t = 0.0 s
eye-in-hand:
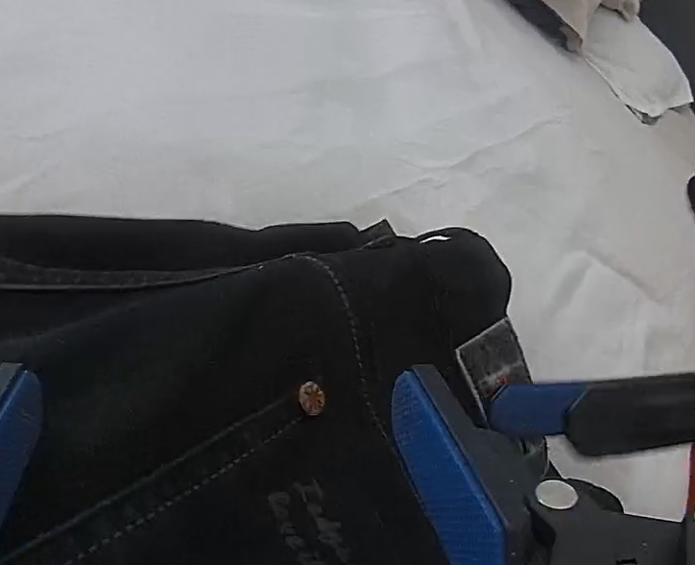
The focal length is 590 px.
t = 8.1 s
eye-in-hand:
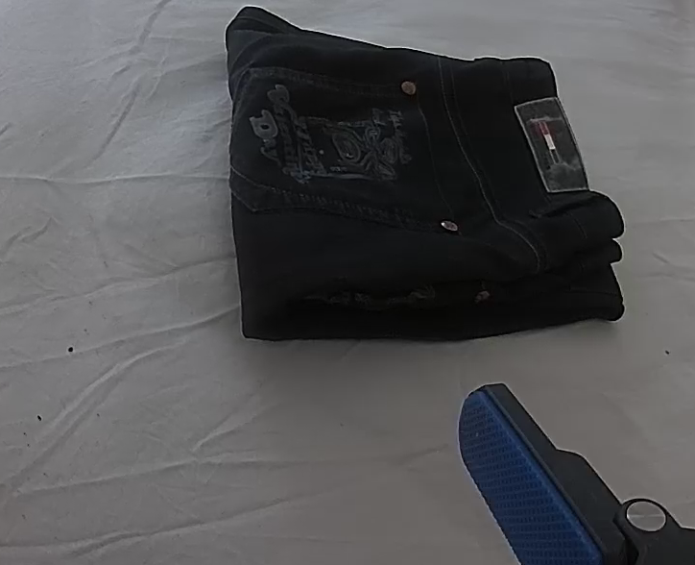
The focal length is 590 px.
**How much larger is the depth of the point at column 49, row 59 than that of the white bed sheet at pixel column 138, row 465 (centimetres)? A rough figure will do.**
16 centimetres

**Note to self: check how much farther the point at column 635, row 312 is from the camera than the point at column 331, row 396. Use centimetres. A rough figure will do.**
8 centimetres

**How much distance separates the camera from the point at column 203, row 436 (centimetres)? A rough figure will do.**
29 centimetres

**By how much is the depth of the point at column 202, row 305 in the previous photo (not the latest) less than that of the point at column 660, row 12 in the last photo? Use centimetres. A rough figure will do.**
57 centimetres

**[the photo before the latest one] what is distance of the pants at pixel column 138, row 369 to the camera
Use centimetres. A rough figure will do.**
17 centimetres

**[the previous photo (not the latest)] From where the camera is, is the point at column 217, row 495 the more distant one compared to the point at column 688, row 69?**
no

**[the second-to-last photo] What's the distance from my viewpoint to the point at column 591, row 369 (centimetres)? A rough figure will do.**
39 centimetres

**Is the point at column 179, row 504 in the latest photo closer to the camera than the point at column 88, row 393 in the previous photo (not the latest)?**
no

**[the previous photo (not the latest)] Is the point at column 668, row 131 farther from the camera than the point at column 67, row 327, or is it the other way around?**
the point at column 668, row 131

